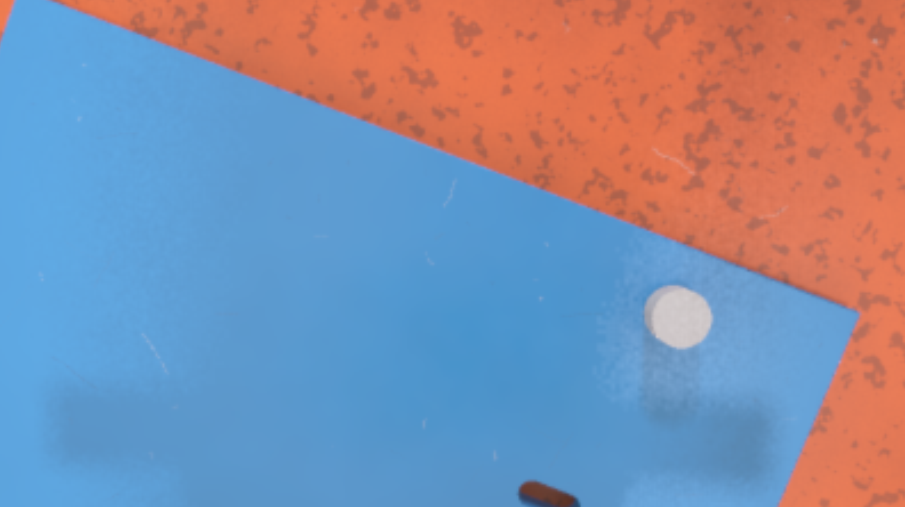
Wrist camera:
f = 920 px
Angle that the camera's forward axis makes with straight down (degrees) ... 4
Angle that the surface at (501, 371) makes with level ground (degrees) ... 0
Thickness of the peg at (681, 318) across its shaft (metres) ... 0.013
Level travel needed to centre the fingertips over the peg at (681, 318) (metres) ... 0.054
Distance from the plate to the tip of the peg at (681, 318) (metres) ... 0.010
